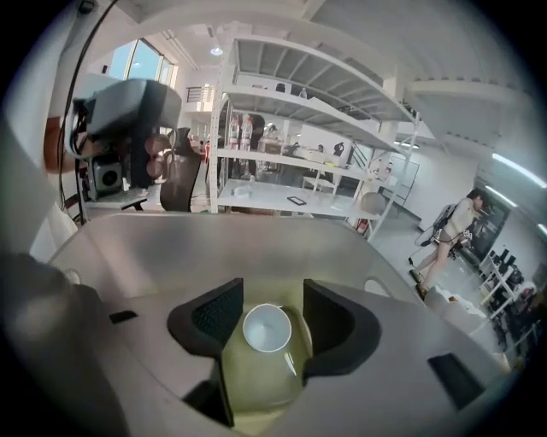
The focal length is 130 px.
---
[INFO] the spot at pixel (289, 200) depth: 1.3 m.
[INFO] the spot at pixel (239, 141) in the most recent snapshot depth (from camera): 0.9 m.
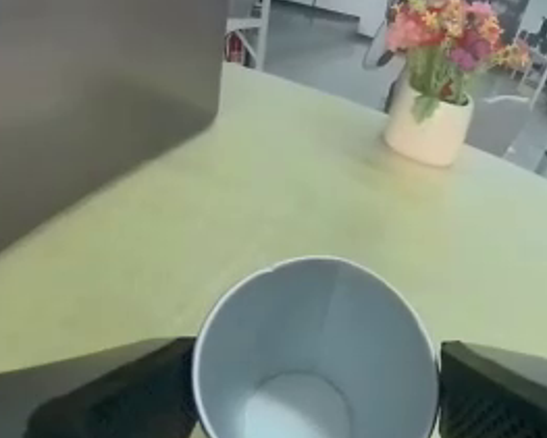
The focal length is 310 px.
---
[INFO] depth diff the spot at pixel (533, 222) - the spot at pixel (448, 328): 0.1 m.
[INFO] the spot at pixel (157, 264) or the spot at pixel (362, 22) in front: The spot at pixel (157, 264).
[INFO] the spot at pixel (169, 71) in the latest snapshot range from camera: 0.3 m.
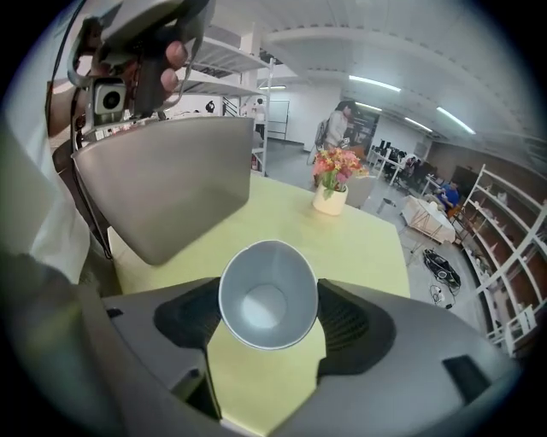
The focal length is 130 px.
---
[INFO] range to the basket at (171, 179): 0.2 m.
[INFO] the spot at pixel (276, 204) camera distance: 0.4 m.
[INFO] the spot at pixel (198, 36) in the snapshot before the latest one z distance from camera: 0.3 m.
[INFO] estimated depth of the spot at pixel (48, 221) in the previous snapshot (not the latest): 0.2 m.
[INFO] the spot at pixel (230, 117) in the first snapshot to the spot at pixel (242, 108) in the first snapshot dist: 0.2 m.
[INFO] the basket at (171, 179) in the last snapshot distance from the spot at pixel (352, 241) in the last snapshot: 0.4 m.
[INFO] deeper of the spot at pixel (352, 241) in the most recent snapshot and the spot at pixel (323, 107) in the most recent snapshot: The spot at pixel (323, 107) in the most recent snapshot.
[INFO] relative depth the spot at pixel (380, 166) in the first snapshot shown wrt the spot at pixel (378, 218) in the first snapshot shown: -0.2 m.
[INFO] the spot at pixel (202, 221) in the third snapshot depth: 0.3 m.
